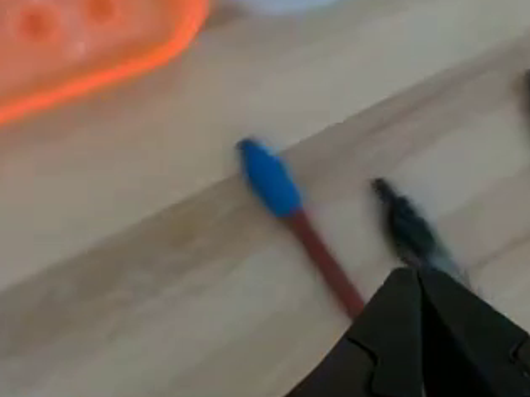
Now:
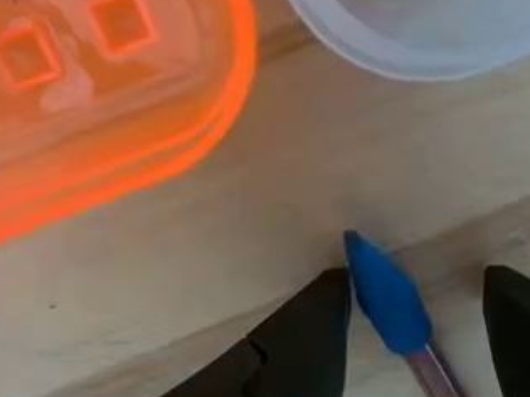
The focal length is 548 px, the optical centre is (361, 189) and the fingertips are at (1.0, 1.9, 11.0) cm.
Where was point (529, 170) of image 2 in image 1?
[350, 99]
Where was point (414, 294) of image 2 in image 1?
[287, 177]
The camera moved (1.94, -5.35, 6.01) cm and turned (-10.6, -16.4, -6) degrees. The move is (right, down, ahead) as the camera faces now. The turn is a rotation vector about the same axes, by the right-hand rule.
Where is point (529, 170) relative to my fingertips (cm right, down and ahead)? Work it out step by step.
In image 1: (350, 99)
Lens distortion: small
With the camera's turn undone = (350, 99) rotated by (10.6, 16.4, 6) degrees = (530, -8)
Shift in y = -8 − 170 = -178 px
Pixels from centre = -8 − 189 = -197 px
Depth = (focal length × move down − pixels from centre × move ahead) / shift = (548 × (-5.35) − (-197) × 6.01) / (-178) = (-2931.8 − (-1183.97)) / (-178) = -1747.83 / (-178) = 9.8 cm
Right of the camera = (x − centre x) × depth / focal length = (529 − 361) × 9.8 / 548 = 3.0 cm
Down from the camera = (y − centre y) × depth / focal length = (170 − 189) × 9.8 / 548 = -0.3 cm
Offset = (right, down, depth) − fingertips = (3.0, -0.3, 9.8) − (1.0, 1.9, 11.0) = (2.0, -2.2, -1.2) cm
Is that point where the fingertips would close? no
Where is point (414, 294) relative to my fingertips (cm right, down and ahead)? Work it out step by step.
In image 1: (287, 177)
Lens distortion: small
With the camera's turn undone = (287, 177) rotated by (10.6, 16.4, 6) degrees = (452, 74)
Shift in y = 74 − 294 = -220 px
Pixels from centre = 74 − 189 = -115 px
Depth = (focal length × move down − pixels from centre × move ahead) / shift = (548 × (-5.35) − (-115) × 6.01) / (-220) = (-2931.8 − (-691.15)) / (-220) = -2240.65 / (-220) = 10.2 cm
Right of the camera = (x − centre x) × depth / focal length = (414 − 361) × 10.2 / 548 = 1.0 cm
Down from the camera = (y − centre y) × depth / focal length = (294 − 189) × 10.2 / 548 = 2.0 cm
Offset = (right, down, depth) − fingertips = (1.0, 2.0, 10.2) − (1.0, 1.9, 11.0) = (0.0, 0.1, -0.8) cm
Is that point where the fingertips would close? yes
